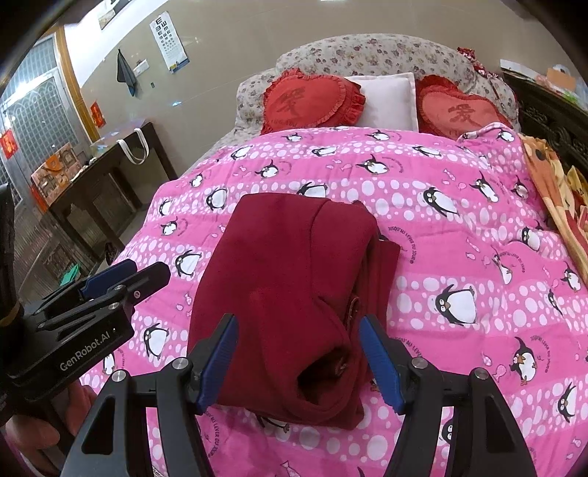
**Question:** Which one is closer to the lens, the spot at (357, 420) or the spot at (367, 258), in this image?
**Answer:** The spot at (357, 420).

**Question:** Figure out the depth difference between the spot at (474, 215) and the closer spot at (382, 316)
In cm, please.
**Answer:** 4.8 cm.

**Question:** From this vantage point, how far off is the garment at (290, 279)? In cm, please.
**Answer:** 21.0 cm.

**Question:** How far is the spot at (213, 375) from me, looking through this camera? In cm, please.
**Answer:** 7.5 cm.

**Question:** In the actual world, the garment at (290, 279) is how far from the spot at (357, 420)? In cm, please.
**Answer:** 14.2 cm.

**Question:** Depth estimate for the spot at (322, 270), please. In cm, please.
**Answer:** 19.9 cm.

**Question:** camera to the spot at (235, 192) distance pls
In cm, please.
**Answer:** 39.4 cm.

